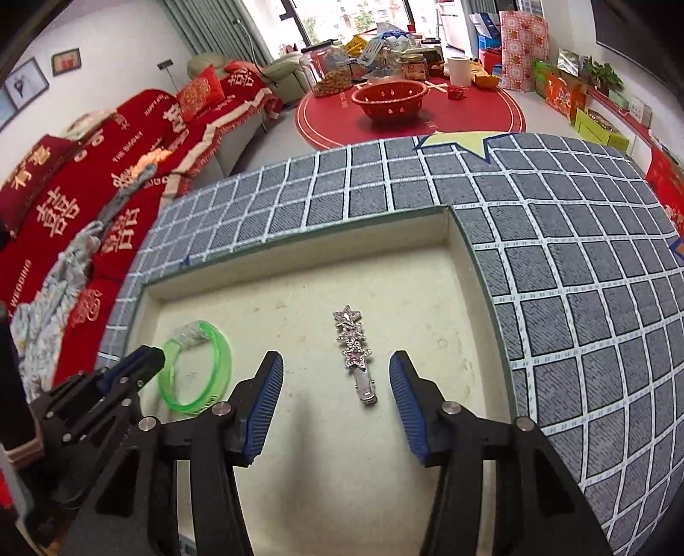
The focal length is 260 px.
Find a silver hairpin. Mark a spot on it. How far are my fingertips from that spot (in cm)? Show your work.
Where the fingertips would meet: at (337, 364), depth ≈ 12.9 cm
Silver hairpin: at (352, 336), depth ≈ 15.5 cm
Forward = object depth − fingertip depth = 15.5 − 12.9 = 2.6 cm
Right of the fingertips ≈ 1.0 cm
Down from the fingertips ≈ -1.0 cm
Total distance = √(forward² + right² + down²) = √(2.6² + 1.0² + (-1.0)²) = 3.0 cm
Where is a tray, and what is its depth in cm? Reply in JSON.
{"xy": [336, 481], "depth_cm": 11.8}
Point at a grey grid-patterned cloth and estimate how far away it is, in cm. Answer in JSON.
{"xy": [554, 259], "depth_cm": 14.0}
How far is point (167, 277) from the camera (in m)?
0.212
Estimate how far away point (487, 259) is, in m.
0.159
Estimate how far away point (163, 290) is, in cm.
22.3
